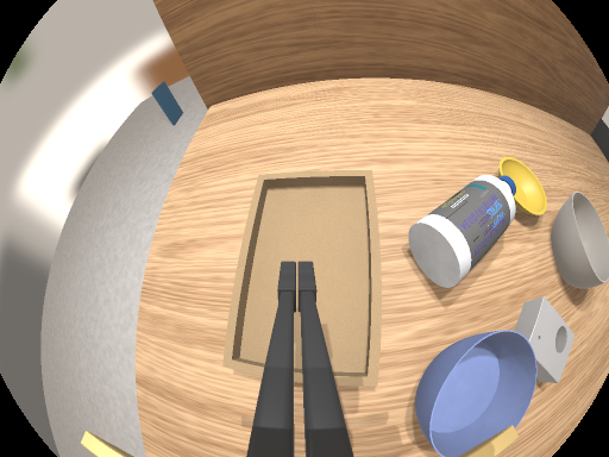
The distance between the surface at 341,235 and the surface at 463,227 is 112 mm.
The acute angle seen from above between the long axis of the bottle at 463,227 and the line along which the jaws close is 26°.
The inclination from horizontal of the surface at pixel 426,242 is 90°.
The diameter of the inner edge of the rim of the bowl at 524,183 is 89 mm.
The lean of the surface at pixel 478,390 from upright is 90°.
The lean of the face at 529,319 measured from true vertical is 1°.
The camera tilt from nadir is 29°.
